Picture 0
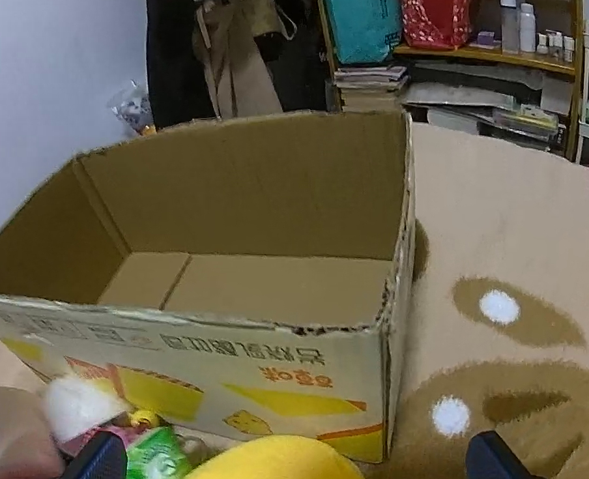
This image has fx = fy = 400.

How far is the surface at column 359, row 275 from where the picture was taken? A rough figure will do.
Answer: 26 cm
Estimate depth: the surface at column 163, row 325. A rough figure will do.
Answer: 12 cm
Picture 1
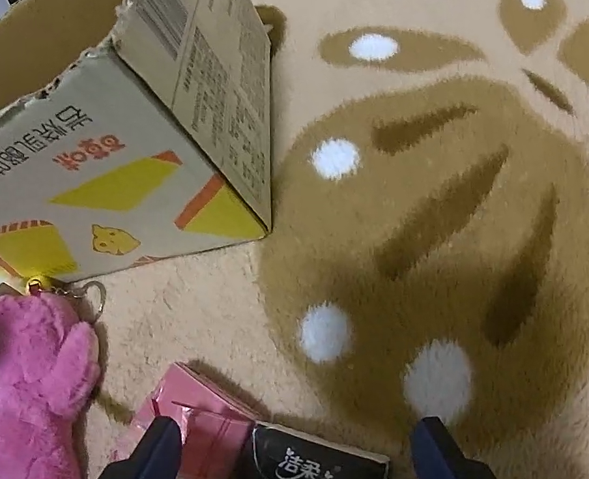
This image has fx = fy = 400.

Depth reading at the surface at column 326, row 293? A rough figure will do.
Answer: 15 cm
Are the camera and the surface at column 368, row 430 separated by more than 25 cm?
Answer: no
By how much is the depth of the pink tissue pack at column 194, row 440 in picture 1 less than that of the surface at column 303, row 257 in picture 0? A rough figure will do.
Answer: 17 cm
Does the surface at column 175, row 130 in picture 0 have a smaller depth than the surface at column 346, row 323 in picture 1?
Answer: no
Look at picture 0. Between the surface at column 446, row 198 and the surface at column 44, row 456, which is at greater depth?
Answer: the surface at column 446, row 198
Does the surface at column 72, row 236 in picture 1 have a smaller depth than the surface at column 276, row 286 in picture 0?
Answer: yes
